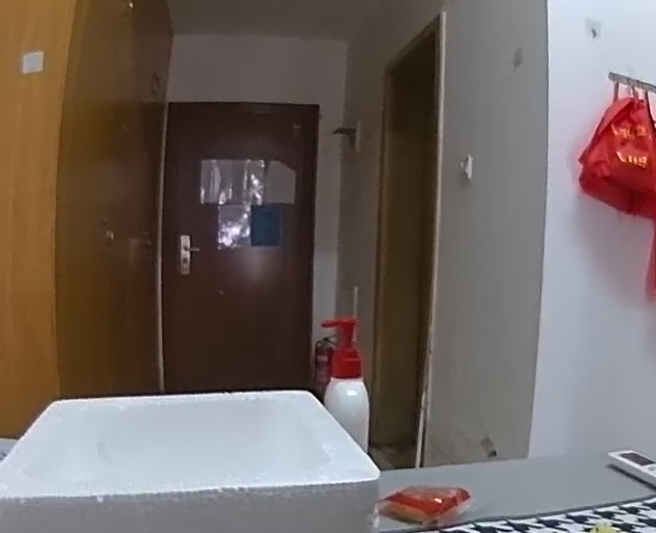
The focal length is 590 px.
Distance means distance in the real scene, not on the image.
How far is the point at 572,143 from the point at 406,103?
61.32 inches

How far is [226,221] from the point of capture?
13.085 feet

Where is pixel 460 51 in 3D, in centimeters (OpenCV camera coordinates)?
(48.0, -84.5, 214.4)

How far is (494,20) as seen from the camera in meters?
1.849

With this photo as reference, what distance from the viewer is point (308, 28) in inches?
152.22

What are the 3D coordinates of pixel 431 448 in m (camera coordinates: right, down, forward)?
(0.412, 0.724, 2.269)

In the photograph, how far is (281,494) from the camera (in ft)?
0.768

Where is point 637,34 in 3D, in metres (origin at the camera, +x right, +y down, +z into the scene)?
(0.910, -0.775, 1.568)

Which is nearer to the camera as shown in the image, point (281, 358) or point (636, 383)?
point (636, 383)

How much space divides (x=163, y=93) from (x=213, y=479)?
153.07 inches

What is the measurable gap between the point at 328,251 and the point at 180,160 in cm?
120.3

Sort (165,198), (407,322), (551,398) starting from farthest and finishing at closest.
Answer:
(165,198)
(407,322)
(551,398)

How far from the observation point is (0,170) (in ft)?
4.500

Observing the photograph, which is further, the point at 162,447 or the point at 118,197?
the point at 118,197

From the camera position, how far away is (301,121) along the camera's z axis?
13.359 ft

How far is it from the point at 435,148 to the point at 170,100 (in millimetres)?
2231

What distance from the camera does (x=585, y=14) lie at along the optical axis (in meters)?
1.535

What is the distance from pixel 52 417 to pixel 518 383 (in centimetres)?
149.0

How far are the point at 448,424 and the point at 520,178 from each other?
37.95 inches

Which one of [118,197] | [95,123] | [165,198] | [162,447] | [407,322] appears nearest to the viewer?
[162,447]

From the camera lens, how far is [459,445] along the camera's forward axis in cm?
201.0

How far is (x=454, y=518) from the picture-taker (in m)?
0.535
